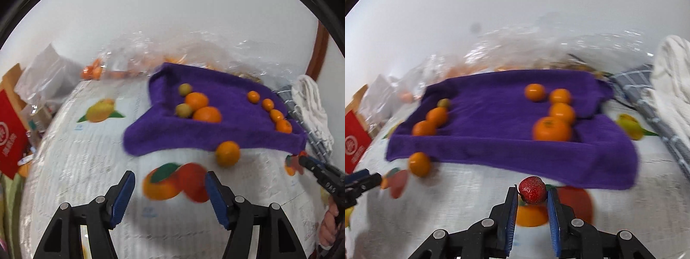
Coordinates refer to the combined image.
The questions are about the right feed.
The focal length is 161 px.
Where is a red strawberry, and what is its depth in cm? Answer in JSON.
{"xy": [532, 190], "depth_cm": 11.3}
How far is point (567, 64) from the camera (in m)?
0.30
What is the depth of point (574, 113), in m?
0.20
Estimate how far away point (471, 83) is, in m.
0.32
